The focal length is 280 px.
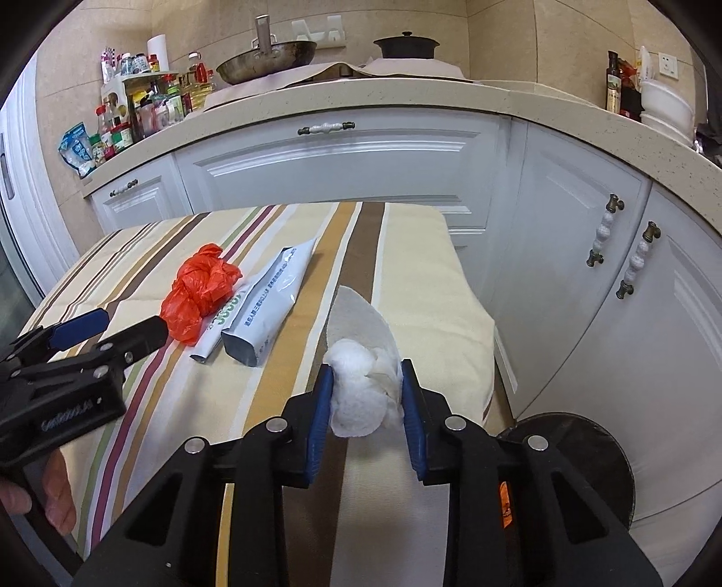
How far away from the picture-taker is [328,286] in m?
0.223

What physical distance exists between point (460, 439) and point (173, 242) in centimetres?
41.8

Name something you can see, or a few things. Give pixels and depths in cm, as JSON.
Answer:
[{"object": "white wad", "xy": [361, 391], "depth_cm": 10.8}, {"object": "grey pouch", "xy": [271, 307], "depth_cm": 18.3}]

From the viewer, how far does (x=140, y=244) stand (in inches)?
13.70

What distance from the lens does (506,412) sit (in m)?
0.673

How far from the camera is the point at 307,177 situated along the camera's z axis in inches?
22.09

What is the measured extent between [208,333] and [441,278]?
187 millimetres

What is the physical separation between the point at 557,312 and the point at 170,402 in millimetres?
579

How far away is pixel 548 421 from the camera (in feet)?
0.902

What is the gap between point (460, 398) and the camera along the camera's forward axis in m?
0.142

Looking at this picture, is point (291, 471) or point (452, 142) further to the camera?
point (452, 142)

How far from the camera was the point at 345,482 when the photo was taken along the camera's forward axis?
0.373ft

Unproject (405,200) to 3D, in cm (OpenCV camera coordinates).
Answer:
(9.6, -24.1, 61.5)

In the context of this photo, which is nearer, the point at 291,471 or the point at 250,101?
the point at 291,471

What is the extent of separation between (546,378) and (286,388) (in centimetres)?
54.2

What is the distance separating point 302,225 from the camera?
30.9 centimetres

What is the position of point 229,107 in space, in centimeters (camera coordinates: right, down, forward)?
(-28.1, -40.8, 41.9)

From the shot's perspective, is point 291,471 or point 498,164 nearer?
point 291,471
